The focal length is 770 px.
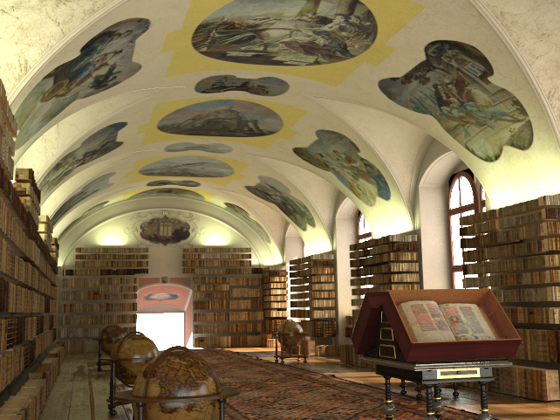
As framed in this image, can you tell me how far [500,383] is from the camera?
15.7 metres

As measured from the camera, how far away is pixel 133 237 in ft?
125

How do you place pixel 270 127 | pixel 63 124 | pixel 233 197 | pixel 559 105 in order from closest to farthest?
pixel 559 105, pixel 63 124, pixel 270 127, pixel 233 197

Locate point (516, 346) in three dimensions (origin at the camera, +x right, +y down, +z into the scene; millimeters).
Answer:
(2501, 1434, 8196)

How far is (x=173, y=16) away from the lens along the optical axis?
14045mm

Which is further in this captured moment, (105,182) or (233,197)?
(233,197)

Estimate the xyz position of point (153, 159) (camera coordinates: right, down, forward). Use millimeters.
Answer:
(-4684, -1888, 28779)

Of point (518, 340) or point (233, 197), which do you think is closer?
point (518, 340)

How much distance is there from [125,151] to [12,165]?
44.3 feet

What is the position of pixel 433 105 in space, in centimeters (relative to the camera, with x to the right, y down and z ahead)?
(354, -242, 1775)

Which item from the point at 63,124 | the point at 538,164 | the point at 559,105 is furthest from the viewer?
the point at 63,124

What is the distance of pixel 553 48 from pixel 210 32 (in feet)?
21.9

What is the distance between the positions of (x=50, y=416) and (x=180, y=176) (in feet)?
65.9

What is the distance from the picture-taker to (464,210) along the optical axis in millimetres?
21669

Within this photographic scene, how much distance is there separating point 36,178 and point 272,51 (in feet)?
24.1

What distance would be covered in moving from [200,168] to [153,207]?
25.6ft

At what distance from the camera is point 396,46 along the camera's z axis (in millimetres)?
15946

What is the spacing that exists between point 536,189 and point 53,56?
1023 cm

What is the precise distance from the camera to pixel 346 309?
29898 mm

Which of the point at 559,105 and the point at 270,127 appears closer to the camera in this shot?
the point at 559,105

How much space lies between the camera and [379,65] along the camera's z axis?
1712 centimetres

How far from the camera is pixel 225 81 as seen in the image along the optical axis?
19464mm

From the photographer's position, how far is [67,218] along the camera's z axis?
3512 cm
